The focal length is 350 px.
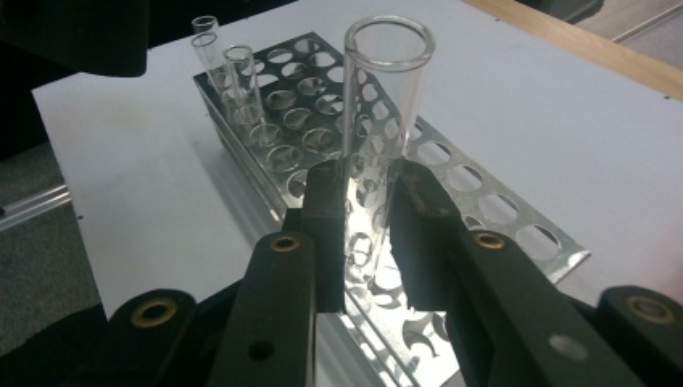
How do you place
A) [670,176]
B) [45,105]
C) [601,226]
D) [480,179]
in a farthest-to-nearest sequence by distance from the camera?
[45,105] → [670,176] → [601,226] → [480,179]

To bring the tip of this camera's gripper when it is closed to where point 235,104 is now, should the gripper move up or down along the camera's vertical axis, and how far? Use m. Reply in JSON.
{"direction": "up", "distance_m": 0.064}

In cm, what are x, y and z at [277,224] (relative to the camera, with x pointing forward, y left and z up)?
(25.5, 4.6, -2.3)

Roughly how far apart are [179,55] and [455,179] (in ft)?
1.177

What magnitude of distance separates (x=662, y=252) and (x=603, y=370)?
0.271 metres

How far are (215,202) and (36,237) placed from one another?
1.119 metres

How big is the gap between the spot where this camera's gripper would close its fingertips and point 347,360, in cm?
12.5

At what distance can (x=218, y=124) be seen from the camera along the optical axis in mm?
258

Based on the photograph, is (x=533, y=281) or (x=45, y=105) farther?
(x=45, y=105)

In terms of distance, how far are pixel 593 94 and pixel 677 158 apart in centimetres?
9.2

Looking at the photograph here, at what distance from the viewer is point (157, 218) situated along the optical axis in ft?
0.862

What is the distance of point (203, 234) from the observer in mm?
253

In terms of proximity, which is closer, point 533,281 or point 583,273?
point 533,281

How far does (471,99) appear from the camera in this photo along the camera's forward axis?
34.1cm

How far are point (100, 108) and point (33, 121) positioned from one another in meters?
1.052

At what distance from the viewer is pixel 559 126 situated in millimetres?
315

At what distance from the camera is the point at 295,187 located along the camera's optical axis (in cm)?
18.4

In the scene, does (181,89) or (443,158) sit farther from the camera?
(181,89)

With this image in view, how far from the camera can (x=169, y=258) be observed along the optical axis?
9.52 inches

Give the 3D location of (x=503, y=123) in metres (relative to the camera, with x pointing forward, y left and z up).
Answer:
(0.319, -0.149, 0.064)

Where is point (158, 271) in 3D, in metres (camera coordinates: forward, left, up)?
(0.236, 0.123, -0.053)

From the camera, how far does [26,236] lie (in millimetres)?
1036

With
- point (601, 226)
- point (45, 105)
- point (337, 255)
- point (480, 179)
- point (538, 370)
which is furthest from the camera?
point (45, 105)

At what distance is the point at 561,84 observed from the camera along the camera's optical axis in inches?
13.90

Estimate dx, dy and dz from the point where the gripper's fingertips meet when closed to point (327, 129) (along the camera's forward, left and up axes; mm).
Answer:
(97, 17, 44)

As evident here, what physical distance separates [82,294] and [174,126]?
866 mm

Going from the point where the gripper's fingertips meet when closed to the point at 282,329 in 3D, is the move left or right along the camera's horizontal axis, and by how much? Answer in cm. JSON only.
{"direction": "left", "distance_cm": 1.7}
